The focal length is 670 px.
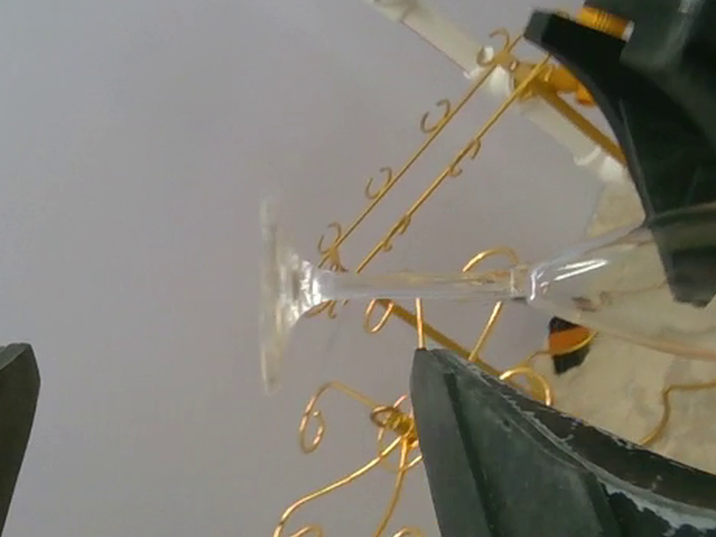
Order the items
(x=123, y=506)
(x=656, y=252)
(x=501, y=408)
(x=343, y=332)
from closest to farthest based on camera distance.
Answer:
(x=501, y=408) < (x=656, y=252) < (x=123, y=506) < (x=343, y=332)

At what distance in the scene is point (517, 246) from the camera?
87.0 cm

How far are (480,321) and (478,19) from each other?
0.374m

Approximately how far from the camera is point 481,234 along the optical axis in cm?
84.7

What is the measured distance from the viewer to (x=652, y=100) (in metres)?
0.247

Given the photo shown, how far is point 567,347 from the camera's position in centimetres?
82.3

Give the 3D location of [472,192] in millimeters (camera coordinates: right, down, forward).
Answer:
(134, -93, 845)

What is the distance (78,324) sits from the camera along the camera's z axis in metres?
0.620

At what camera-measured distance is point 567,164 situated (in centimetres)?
91.6

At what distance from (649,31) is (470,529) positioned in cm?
12.6

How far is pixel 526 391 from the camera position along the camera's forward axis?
848mm

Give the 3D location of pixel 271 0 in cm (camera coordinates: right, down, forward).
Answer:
(-9.8, -30.0, 73.9)

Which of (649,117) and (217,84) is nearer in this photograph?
(649,117)

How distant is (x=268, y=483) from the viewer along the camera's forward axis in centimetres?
70.1

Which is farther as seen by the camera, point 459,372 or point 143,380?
point 143,380

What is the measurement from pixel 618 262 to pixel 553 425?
145 millimetres

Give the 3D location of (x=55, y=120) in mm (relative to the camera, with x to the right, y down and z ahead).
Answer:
(-299, -146, 622)

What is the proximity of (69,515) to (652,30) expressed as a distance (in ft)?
2.053

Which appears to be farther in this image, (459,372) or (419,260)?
(419,260)

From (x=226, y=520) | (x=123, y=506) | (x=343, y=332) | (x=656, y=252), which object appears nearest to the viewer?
(x=656, y=252)

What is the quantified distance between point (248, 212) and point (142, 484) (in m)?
0.297

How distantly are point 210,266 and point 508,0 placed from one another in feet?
1.706

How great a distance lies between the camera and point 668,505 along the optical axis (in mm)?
72
